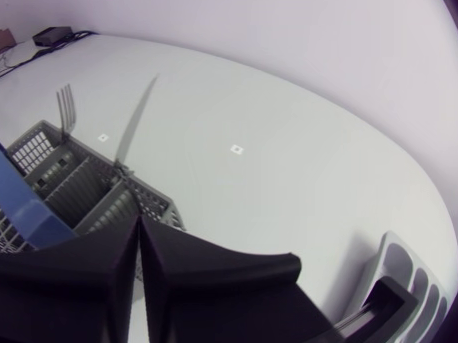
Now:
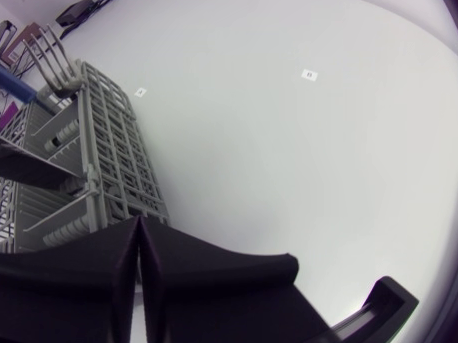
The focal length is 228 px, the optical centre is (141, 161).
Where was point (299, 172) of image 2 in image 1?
[215, 217]
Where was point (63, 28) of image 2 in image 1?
[37, 48]
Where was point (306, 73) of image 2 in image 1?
[234, 148]
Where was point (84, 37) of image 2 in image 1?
[59, 65]
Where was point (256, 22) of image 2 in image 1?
[208, 97]
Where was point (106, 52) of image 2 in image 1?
[77, 90]
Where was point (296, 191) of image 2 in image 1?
[211, 229]
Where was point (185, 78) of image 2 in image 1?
[142, 134]
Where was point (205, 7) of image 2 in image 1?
[170, 73]
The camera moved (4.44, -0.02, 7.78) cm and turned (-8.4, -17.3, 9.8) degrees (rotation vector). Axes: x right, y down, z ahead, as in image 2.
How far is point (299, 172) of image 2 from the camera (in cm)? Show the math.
Same point in image 1: (215, 217)
Lens distortion: too large to triangulate
Depth by eye ≈ 16.5 cm
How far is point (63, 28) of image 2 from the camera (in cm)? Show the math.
Same point in image 1: (37, 48)
Lens distortion: too large to triangulate
Depth by eye ≈ 90.6 cm
